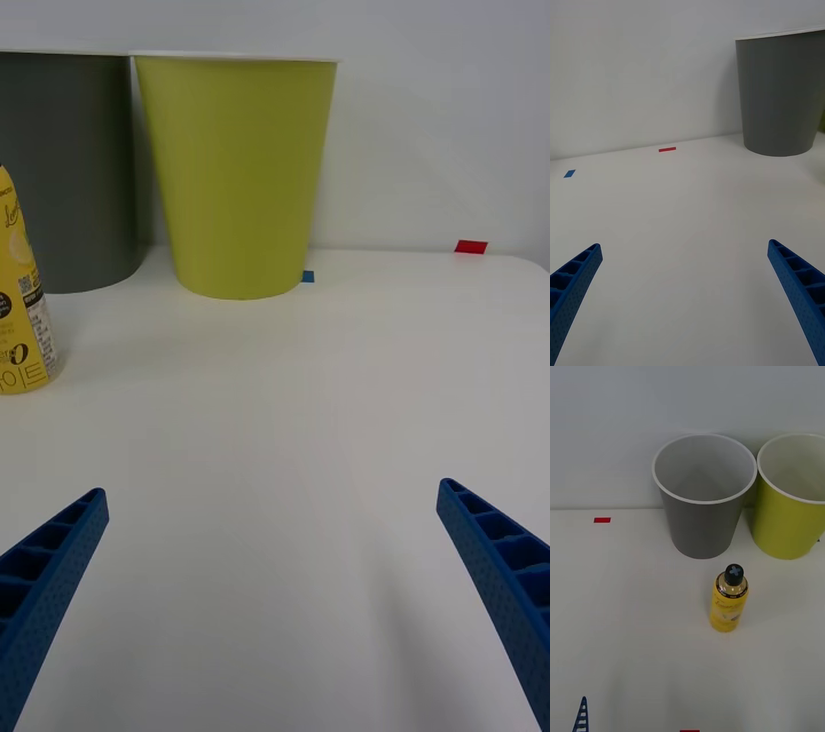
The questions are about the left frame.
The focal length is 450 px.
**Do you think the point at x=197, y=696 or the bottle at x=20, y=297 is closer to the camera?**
The point at x=197, y=696.

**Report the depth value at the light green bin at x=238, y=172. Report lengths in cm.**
41.7cm.

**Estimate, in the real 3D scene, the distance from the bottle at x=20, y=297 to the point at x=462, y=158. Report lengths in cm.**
55.4cm.

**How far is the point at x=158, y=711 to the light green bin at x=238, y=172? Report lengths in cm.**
40.0cm.

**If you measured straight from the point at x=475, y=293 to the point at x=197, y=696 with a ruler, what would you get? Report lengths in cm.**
50.5cm.

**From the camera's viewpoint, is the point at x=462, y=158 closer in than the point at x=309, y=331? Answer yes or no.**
No.

